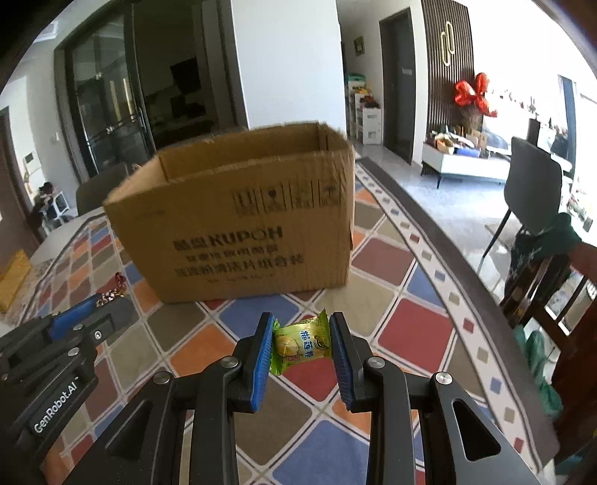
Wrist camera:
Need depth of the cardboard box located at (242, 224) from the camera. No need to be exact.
18 centimeters
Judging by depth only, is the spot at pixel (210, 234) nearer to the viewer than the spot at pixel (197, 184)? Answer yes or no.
no
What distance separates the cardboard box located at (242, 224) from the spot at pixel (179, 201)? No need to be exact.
6 centimeters
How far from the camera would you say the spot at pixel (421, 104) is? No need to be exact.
182 centimeters
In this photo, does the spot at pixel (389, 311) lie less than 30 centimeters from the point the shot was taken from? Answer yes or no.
yes
